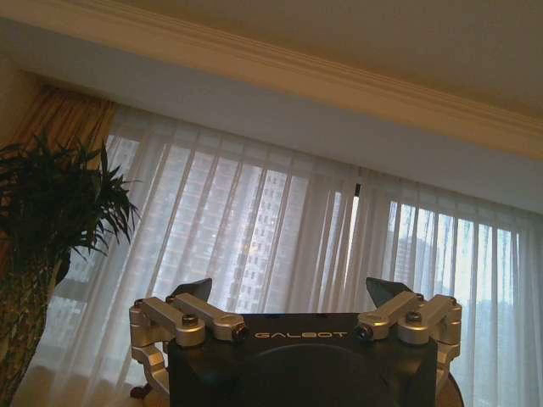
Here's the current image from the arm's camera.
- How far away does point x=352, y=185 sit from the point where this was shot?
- ~2.662 m.
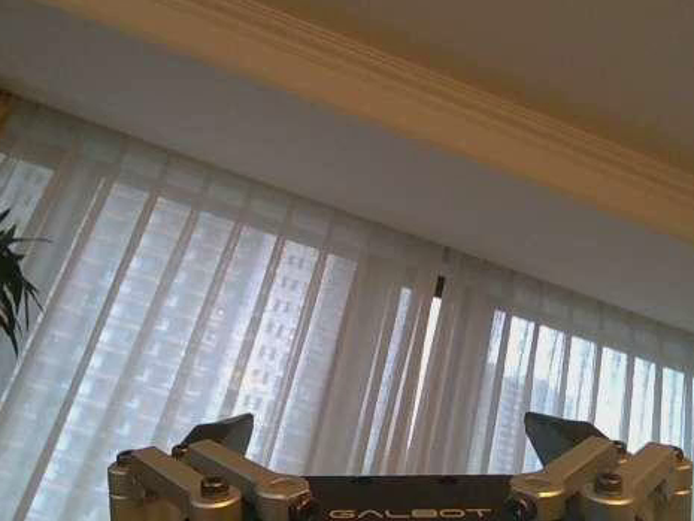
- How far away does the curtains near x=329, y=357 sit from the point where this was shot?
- ~2.459 m.
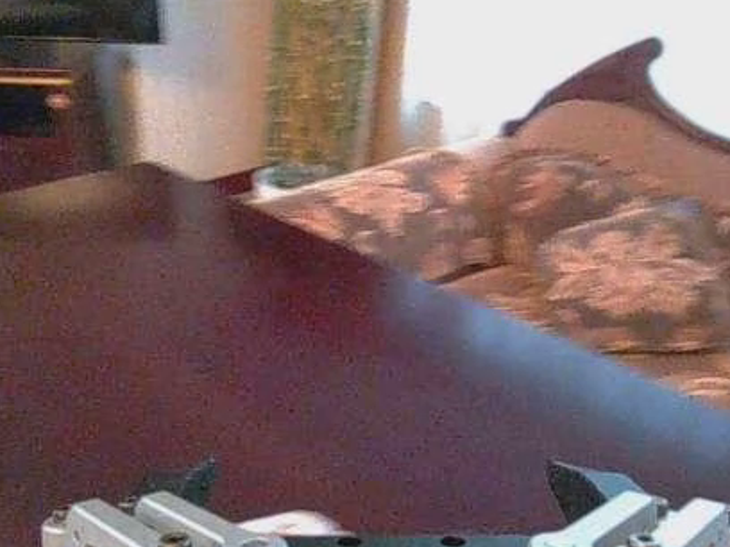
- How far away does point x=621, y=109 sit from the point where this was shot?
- ~1.672 m.
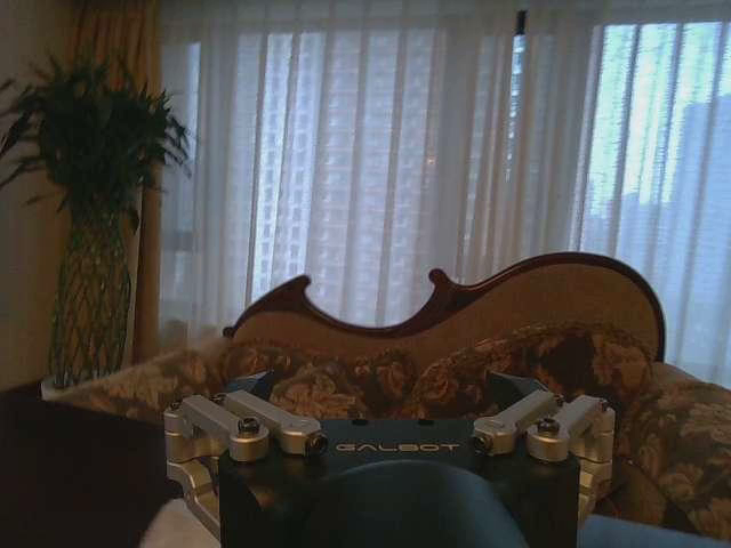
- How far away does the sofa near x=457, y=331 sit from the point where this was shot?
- ~1.662 m.
